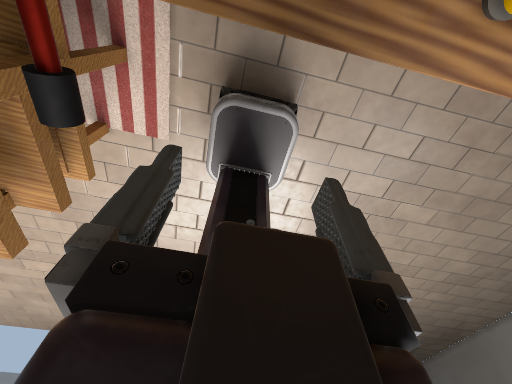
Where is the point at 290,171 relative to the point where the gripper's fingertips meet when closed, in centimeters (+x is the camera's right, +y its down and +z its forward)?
(21.9, -12.0, 128.3)

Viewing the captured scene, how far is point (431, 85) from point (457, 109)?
0.22 metres

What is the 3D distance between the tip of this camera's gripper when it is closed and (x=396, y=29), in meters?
0.32

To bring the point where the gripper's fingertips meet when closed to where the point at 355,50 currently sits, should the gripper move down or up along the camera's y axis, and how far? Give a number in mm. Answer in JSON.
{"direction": "up", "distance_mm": 191}

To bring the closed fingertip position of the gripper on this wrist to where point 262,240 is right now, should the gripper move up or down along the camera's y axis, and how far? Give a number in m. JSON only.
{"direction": "down", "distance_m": 0.020}

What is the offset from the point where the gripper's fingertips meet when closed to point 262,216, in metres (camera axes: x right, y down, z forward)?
(0.028, 0.104, 0.742)

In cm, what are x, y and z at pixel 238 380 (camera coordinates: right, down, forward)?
(-0.2, 2.6, 3.2)

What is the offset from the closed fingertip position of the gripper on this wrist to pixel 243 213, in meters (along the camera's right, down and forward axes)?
(-0.046, 0.092, 0.730)

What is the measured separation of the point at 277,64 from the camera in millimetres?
1094

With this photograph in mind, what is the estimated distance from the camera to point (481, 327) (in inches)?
102.58

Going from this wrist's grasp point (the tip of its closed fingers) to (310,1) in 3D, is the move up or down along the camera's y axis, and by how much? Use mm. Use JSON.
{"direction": "up", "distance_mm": 234}

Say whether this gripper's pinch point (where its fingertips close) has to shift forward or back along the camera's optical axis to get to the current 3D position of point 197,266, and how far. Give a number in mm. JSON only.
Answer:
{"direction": "back", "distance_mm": 89}

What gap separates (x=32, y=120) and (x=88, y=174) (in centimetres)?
35.0

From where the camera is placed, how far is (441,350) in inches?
118.09

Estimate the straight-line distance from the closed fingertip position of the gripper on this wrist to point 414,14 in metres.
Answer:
0.34

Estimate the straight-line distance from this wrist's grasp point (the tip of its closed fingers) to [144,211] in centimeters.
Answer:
7.8

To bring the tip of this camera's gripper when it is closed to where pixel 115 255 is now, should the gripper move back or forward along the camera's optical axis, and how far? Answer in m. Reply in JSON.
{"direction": "back", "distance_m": 0.092}

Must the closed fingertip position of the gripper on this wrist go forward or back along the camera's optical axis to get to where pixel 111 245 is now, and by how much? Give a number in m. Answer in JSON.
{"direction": "back", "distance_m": 0.090}

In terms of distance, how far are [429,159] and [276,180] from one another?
0.96m

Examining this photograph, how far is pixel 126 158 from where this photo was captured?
1.41 m
